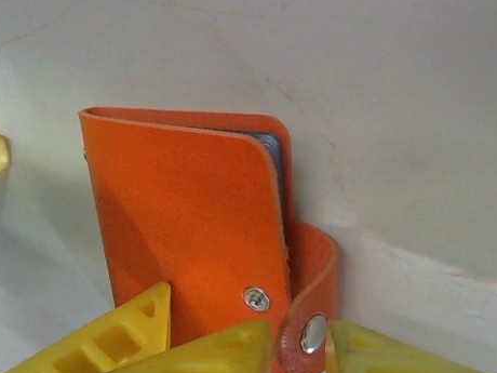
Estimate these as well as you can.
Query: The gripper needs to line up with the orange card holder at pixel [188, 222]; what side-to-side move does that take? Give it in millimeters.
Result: left by 32 mm
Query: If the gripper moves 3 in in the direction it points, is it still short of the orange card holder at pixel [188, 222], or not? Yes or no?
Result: no
